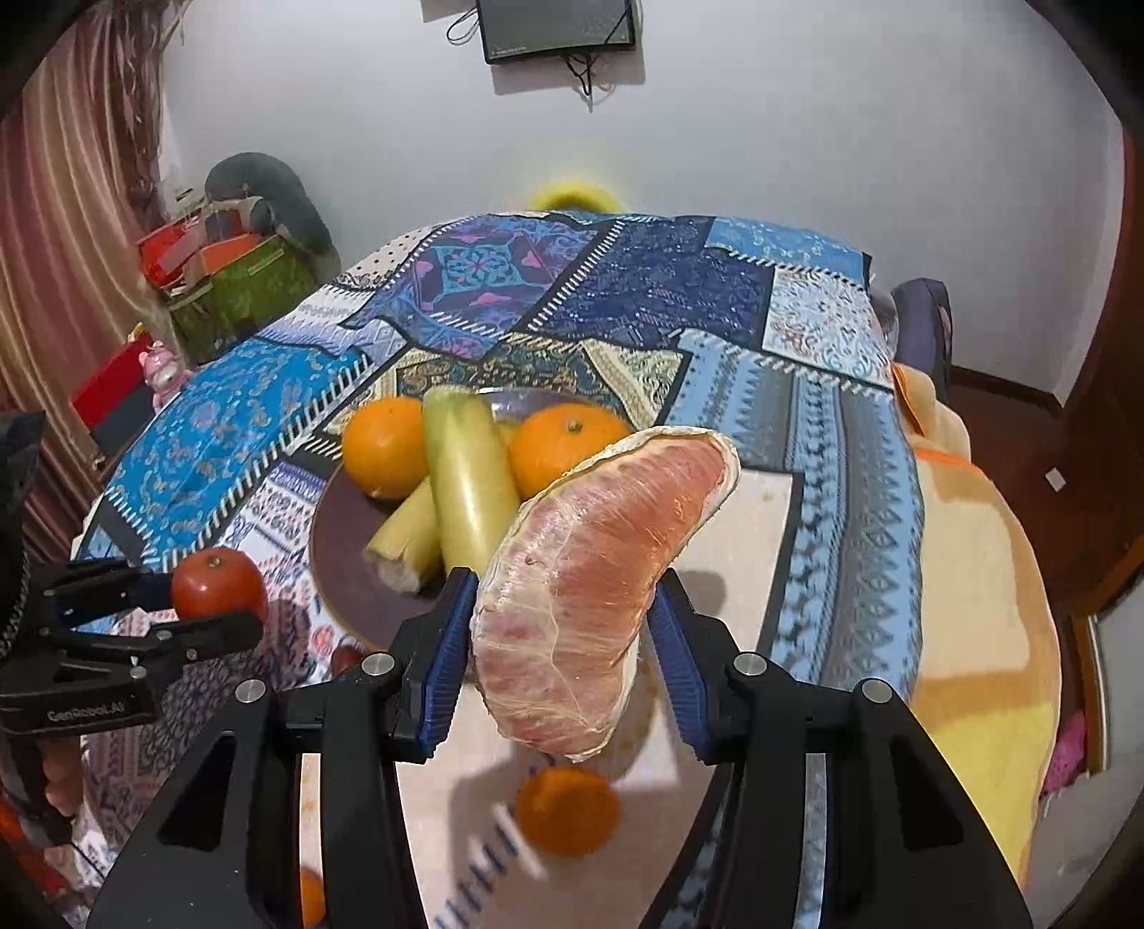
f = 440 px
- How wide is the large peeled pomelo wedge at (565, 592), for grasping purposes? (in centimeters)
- That'd be about 3.8 centimeters.
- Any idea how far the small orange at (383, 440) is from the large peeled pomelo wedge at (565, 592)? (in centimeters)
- It comes to 16.3 centimeters.
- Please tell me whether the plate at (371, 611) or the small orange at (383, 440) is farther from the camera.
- Looks like the small orange.
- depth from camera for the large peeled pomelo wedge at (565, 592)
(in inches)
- 3.8 inches or so.
